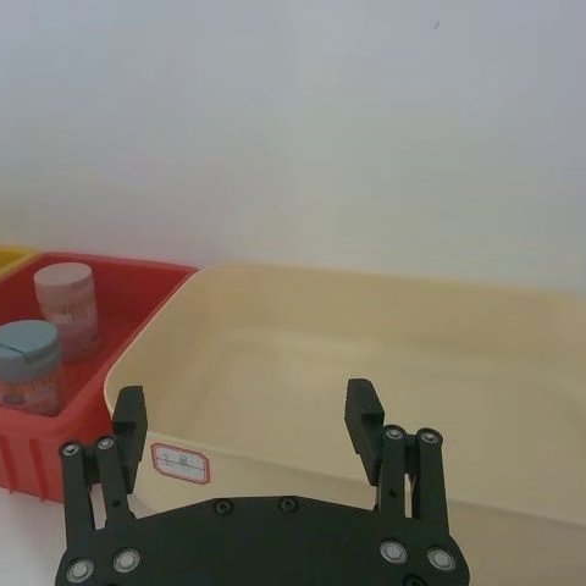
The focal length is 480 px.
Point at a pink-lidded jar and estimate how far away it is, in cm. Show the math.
Pixel: (62, 283)
Opposite edges: (61, 263), (75, 359)
Apparent size = sqrt((75 - 61)**2 + (359 - 263)**2) = 97 px
Real size ~ 8.8 cm
Distance from the camera = focal length * real size / apparent size = 480 * 8.8 / 97 = 43.5 cm
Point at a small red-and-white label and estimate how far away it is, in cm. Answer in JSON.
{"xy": [177, 463], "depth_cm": 22.6}
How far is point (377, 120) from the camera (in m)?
0.384
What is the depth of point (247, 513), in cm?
11.3
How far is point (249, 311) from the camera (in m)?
0.467
